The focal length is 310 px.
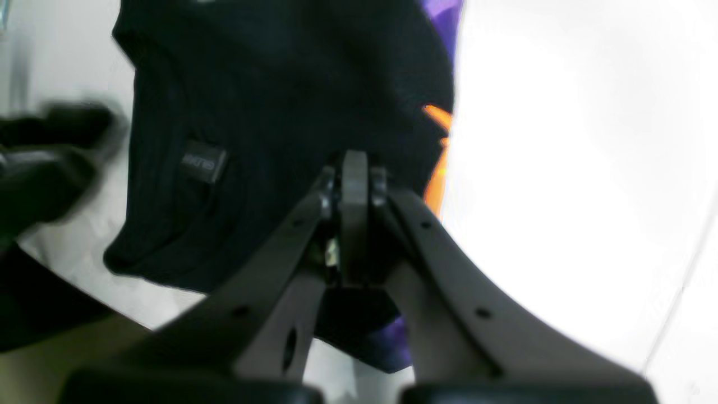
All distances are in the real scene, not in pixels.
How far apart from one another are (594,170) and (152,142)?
0.30 m

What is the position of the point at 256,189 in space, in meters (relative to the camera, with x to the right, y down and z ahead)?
(-0.074, -0.009, 0.218)

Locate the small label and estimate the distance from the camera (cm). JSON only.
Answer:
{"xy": [203, 163], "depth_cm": 22.3}

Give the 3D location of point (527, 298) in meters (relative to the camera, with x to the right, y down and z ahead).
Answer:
(0.095, 0.054, 0.173)

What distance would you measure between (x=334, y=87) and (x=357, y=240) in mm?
130

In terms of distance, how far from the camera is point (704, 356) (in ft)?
0.51

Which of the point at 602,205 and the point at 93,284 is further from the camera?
the point at 93,284

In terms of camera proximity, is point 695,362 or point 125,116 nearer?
point 695,362

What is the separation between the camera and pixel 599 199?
0.526 feet

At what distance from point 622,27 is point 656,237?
0.346 feet

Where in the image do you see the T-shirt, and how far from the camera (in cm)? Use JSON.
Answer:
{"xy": [270, 113], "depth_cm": 21.1}

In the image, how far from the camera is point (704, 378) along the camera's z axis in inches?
6.12

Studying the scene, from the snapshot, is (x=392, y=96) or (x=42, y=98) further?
(x=42, y=98)

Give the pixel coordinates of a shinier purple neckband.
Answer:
(443, 14)

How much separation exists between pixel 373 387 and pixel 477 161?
164 millimetres

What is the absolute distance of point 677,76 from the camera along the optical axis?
144 mm

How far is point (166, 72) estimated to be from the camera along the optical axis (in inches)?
9.11

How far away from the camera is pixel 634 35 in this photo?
146 millimetres

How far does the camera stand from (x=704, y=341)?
0.15 meters

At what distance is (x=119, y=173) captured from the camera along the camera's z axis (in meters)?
0.26
